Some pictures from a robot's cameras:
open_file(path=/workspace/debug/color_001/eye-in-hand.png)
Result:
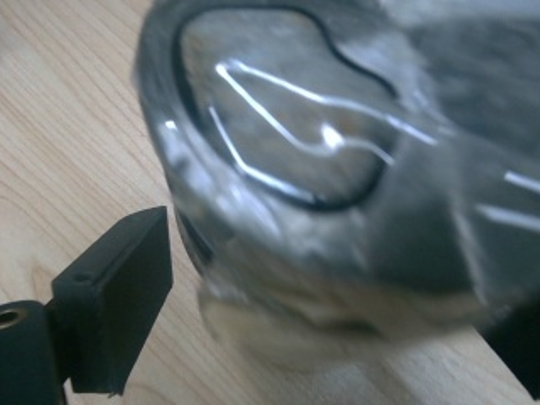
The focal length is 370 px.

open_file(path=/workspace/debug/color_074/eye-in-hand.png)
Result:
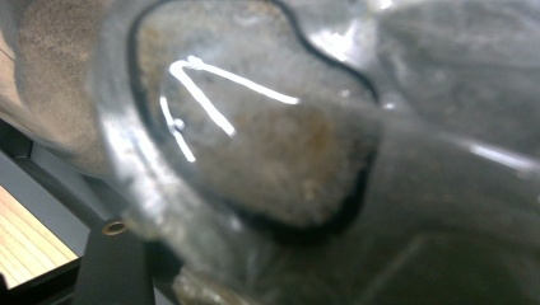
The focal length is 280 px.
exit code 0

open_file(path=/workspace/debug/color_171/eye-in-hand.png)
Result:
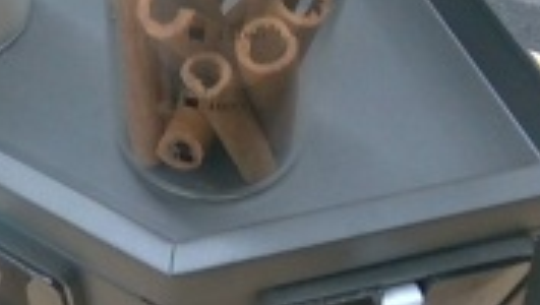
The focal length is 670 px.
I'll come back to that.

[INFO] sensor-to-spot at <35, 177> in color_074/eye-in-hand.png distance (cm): 10.5
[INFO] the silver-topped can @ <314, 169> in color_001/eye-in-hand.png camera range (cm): 12.6
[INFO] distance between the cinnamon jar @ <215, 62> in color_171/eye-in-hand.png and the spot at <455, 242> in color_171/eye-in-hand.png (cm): 8.1
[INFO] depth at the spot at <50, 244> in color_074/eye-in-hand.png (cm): 23.0
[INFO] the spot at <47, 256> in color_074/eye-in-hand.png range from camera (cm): 22.6
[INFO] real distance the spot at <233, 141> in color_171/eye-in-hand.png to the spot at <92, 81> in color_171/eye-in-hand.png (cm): 6.5
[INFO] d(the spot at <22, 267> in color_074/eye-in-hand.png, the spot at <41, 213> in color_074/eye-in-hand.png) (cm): 16.2
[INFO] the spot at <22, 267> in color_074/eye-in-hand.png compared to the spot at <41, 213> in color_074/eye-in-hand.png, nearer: spot at <41, 213> in color_074/eye-in-hand.png
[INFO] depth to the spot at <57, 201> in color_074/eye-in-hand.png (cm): 9.9
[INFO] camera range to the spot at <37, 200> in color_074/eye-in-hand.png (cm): 11.8
